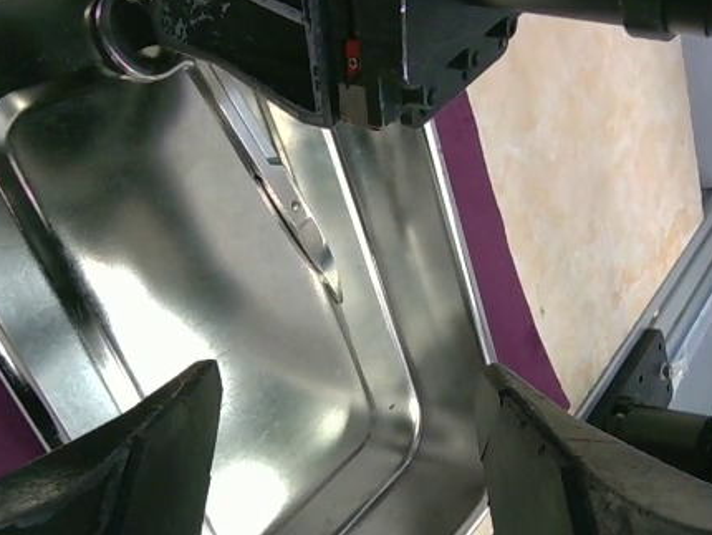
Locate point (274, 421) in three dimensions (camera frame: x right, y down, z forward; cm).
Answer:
(-3.1, 5.8, 23.9)

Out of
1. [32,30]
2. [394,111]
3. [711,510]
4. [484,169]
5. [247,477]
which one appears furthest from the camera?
[484,169]

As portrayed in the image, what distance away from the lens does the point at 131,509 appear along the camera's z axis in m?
0.088

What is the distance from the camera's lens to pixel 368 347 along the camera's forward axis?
0.894ft

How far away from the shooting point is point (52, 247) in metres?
0.180

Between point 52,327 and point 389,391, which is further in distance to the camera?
point 389,391

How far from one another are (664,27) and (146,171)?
14.8 cm

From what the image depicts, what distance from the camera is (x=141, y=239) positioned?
20.0 cm

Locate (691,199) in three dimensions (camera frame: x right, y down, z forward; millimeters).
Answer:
(287, -58, 559)

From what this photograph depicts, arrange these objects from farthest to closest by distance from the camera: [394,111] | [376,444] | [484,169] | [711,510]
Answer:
[484,169] > [376,444] > [394,111] > [711,510]

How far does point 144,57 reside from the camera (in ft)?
0.644

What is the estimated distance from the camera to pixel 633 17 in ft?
0.360

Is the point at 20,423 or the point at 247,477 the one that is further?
the point at 247,477

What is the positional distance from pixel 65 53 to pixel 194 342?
0.312 feet

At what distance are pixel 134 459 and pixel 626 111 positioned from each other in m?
0.449

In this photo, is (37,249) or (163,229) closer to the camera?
(37,249)

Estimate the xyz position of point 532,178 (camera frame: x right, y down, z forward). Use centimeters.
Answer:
(9.9, -5.0, 36.8)

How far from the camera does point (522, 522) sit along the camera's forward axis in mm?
107

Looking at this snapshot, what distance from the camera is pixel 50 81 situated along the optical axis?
17.9 centimetres

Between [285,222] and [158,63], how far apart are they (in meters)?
0.070

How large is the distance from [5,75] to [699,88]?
604mm

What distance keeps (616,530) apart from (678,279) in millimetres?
530

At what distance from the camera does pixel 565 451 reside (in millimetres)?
91
